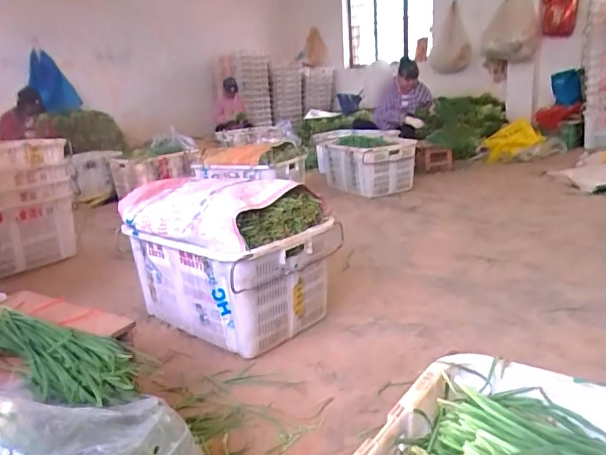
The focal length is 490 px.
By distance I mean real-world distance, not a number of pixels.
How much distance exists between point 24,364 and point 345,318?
102.7cm

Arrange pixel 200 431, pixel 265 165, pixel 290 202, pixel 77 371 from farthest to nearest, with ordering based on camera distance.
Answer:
pixel 265 165 > pixel 290 202 > pixel 200 431 > pixel 77 371

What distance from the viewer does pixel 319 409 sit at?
1.294 meters

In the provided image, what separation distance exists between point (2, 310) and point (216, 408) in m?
0.601

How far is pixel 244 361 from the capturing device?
1.534 metres

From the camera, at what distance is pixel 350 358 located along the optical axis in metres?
1.529

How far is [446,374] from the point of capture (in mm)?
757

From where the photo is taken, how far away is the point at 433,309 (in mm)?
1767

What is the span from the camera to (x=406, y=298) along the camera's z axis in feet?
6.103

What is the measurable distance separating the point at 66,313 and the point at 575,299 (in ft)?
5.388

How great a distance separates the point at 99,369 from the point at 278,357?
652mm

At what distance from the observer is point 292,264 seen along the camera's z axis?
1528mm

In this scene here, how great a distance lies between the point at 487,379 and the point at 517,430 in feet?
0.341

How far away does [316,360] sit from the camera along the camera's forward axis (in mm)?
1520

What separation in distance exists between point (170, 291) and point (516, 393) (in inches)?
51.13

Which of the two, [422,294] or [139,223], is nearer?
[139,223]

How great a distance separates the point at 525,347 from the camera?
1.544 m

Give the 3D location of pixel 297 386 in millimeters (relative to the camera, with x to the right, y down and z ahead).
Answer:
(-15, 452, 1393)

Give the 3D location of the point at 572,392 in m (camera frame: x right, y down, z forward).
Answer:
(0.382, 0.235, 0.707)

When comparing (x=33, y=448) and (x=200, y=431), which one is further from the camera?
(x=200, y=431)

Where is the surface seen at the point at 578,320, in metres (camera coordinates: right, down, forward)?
(0.896, 0.302, 1.619)

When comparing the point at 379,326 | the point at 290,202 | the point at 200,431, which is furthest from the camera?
the point at 379,326

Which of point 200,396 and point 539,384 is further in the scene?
point 200,396
